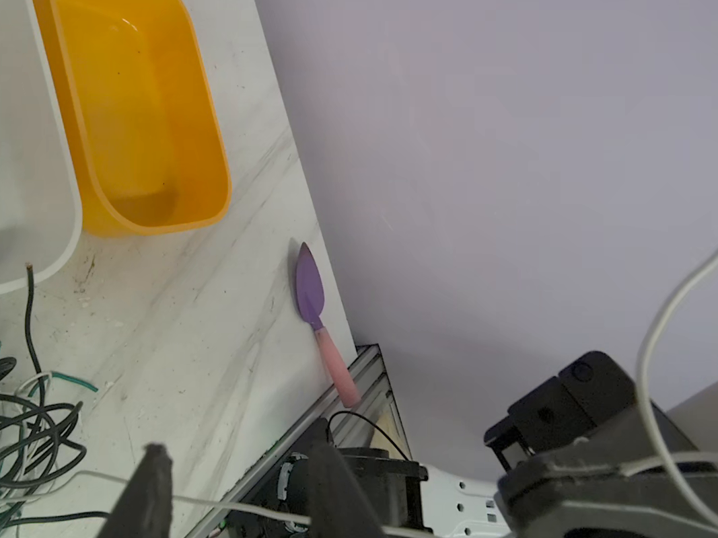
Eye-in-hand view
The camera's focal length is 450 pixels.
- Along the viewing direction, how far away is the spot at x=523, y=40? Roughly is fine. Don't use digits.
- Sixty-three centimetres
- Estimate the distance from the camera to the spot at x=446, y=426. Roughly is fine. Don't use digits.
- Eighty centimetres
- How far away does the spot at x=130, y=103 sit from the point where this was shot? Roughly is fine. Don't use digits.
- Forty-one centimetres
